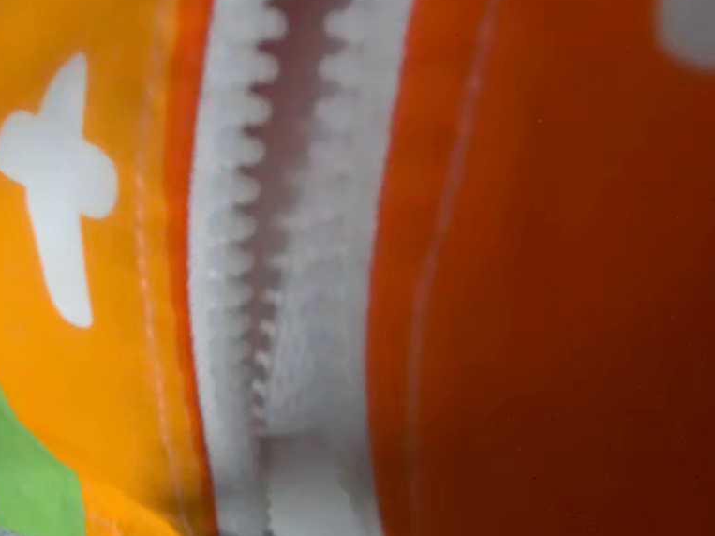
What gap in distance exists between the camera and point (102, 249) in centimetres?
7.0

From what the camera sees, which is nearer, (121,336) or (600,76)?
(600,76)

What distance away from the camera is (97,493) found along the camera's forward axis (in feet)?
0.376

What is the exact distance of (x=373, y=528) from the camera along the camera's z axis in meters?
0.076

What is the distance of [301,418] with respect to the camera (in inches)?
2.85

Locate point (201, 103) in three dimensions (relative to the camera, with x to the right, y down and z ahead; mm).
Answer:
(-16, -15, 59)

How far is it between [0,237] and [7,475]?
0.081 metres

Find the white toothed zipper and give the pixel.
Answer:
(279, 170)

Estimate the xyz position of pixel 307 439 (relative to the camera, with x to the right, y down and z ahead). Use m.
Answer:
(-0.006, 0.019, 0.074)

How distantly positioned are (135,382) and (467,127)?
5.1cm

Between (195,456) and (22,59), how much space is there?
53 millimetres

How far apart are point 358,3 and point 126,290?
0.039m

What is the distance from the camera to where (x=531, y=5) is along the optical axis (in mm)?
50

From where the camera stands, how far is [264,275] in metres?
0.065

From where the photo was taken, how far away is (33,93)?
6.8cm

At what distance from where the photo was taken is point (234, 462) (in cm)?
8.0
